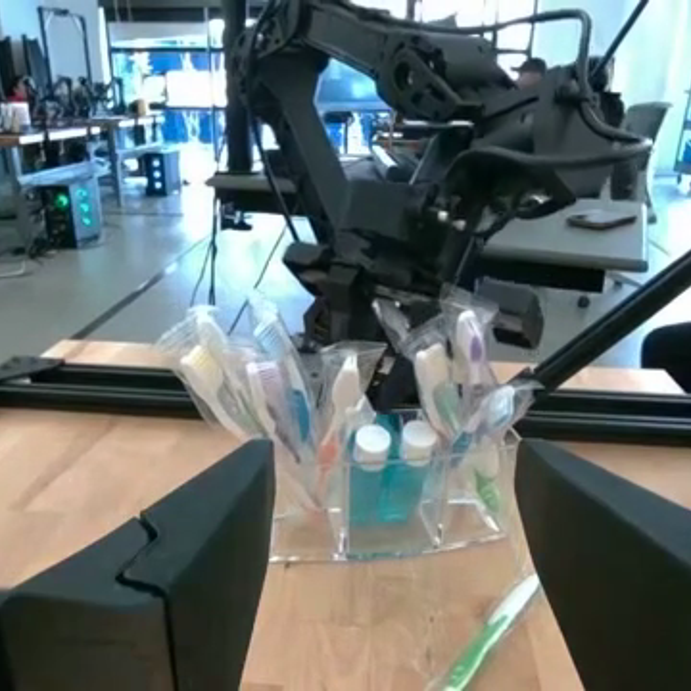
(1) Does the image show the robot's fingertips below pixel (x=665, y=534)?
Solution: No
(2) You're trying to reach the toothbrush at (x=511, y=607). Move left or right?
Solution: Right
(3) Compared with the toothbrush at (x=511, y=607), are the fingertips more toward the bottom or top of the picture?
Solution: Top
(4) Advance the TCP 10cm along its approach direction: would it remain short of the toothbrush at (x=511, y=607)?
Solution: Yes
